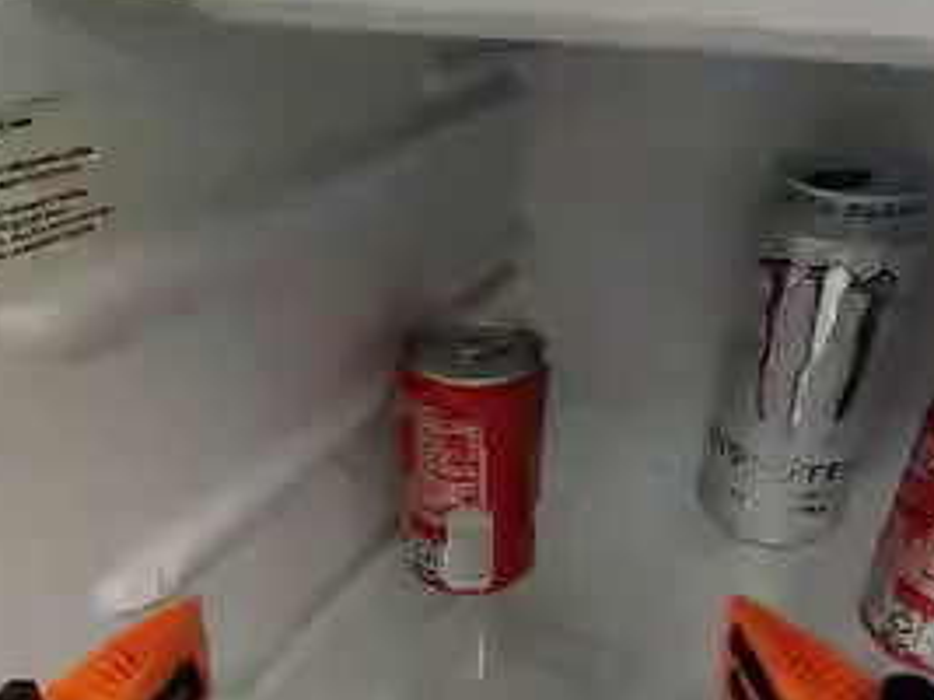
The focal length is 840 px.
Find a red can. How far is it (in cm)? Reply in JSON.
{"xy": [477, 460], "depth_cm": 30.5}
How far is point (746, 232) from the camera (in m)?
0.368
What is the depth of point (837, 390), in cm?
31.7
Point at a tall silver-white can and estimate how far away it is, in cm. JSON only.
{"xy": [816, 355], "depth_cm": 31.0}
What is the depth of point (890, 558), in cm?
30.6
